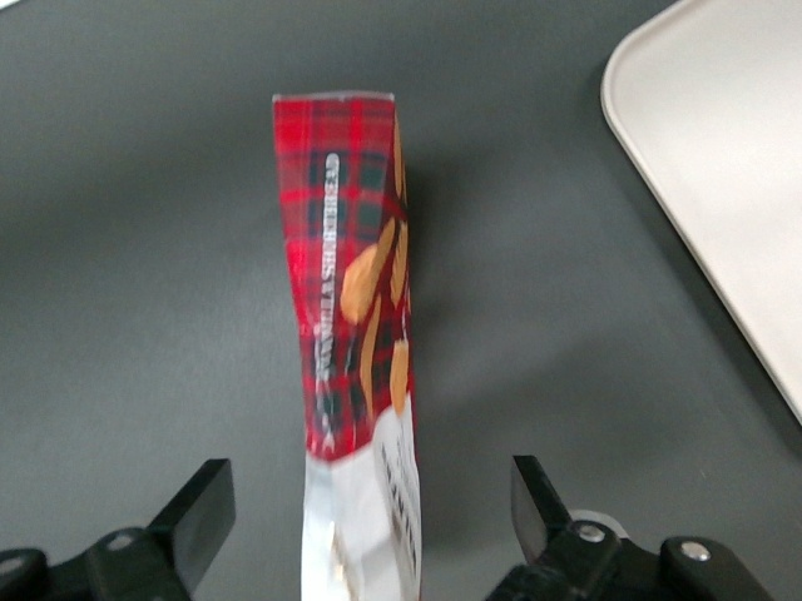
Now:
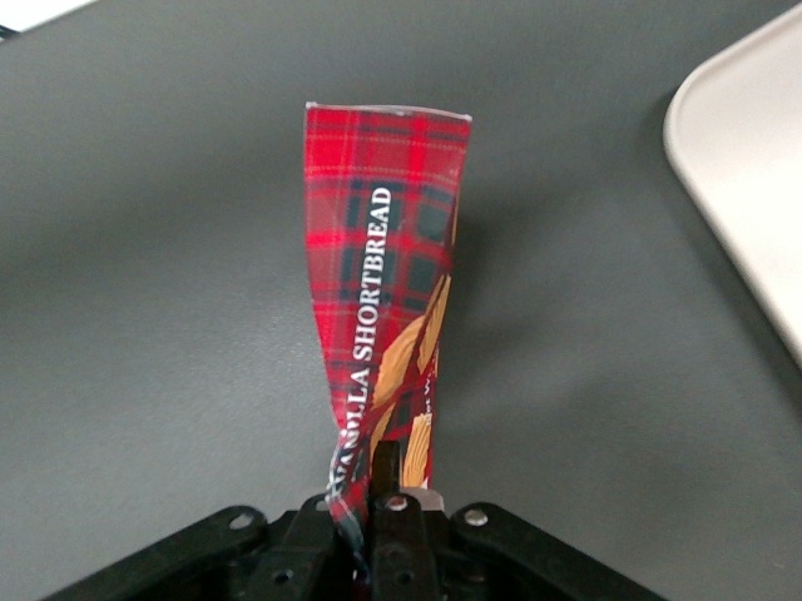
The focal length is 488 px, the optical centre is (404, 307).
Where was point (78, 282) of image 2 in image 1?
[70, 252]
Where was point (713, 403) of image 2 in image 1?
[648, 337]
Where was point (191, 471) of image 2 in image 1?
[186, 418]
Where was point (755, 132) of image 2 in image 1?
[681, 93]
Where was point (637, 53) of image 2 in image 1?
[576, 22]
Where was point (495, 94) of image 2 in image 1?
[448, 64]
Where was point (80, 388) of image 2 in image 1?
[79, 349]
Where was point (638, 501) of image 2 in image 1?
[585, 425]
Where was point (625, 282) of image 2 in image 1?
[570, 232]
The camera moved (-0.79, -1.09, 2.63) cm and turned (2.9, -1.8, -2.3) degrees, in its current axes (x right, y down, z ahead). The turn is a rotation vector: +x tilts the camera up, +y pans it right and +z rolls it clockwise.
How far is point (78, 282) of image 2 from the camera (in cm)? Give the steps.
Same point in image 1: (70, 252)
Lens distortion: small
Corrected for the turn = (70, 252) rotated by (-2.9, 1.8, 2.3) degrees = (96, 265)
Parallax in x = 96 − 78 = 18 px
Pixels from centre = 96 − 404 = -308 px
Depth = (focal length × move right − pixels from centre × move ahead) ÷ parallax = (488 × (-0.79) − (-308) × 2.63) ÷ 18 = (-385.52 − (-810.04)) ÷ 18 = 424.52 ÷ 18 = 23.6 cm
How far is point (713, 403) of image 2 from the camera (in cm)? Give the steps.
Same point in image 1: (648, 337)
Lens distortion: small
Corrected for the turn = (648, 337) rotated by (-2.9, 1.8, 2.3) degrees = (667, 373)
Parallax in x = 667 − 713 = -46 px
Pixels from centre = 667 − 404 = 263 px
Depth = (focal length × move right − pixels from centre × move ahead) ÷ parallax = (488 × (-0.79) − 263 × 2.63) ÷ (-46) = (-385.52 − 691.69) ÷ (-46) = -1077.21 ÷ (-46) = 23.4 cm
